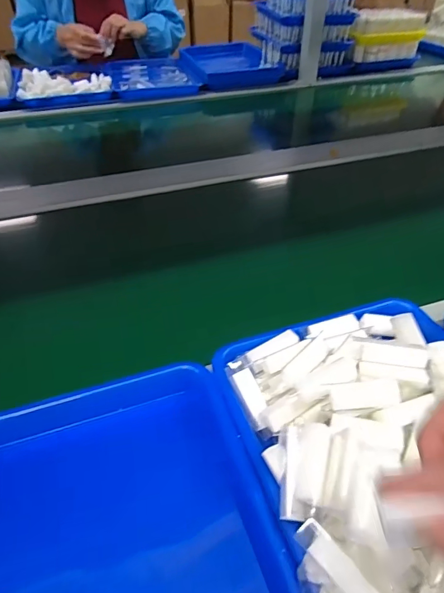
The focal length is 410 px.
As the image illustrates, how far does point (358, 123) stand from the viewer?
1.39 meters

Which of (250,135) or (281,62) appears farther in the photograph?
(250,135)

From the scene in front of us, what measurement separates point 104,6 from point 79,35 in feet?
0.73

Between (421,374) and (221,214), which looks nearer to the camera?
(421,374)

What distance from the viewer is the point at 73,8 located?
1.25 meters

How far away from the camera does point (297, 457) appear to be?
0.30 m

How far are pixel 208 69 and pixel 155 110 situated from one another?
9.01 inches

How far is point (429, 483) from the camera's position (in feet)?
0.56

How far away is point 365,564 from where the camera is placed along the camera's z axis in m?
0.26

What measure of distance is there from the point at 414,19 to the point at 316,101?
33.1 cm

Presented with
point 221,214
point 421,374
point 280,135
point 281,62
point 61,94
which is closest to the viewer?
point 421,374

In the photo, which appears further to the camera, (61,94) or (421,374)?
(61,94)

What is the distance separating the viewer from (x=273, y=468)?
31.2 cm

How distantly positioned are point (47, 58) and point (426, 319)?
1.37 m

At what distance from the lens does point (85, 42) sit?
1134 mm

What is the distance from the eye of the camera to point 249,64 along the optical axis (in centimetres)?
132.5

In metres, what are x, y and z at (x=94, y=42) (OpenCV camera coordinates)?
(-0.358, -0.713, 1.140)

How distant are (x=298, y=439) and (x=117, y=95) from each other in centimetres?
103.3

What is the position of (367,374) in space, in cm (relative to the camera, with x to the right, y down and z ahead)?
(13.0, 7.0, 36.3)

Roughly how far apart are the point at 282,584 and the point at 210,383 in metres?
0.17

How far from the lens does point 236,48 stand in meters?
1.33

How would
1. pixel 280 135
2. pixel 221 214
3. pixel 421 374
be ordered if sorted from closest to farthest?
1. pixel 421 374
2. pixel 280 135
3. pixel 221 214

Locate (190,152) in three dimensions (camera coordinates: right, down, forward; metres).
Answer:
(-0.121, -0.554, 1.559)
